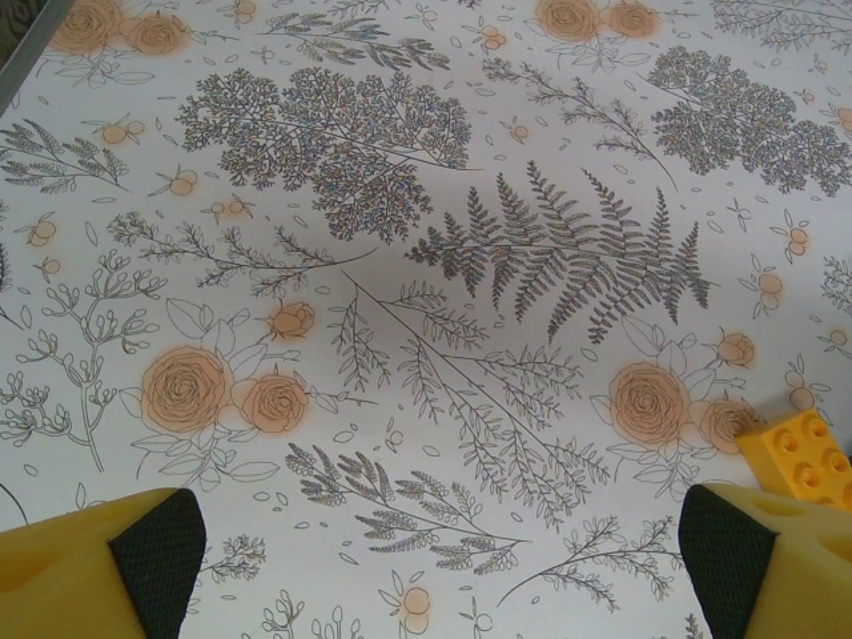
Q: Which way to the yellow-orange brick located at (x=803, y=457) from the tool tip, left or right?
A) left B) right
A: B
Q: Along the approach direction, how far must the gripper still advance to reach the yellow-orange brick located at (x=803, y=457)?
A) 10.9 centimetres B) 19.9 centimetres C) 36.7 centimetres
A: A
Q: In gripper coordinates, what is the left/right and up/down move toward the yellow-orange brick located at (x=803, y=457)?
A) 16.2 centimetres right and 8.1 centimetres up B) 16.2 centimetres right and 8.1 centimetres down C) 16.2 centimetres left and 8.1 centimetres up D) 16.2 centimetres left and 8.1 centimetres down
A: B
